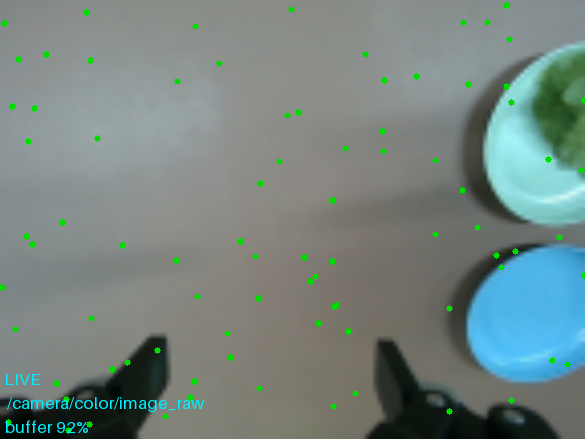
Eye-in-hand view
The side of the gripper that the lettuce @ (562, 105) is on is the right.
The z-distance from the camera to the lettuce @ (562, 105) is 396 millimetres.
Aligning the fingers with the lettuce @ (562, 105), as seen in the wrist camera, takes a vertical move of 174 millimetres up.
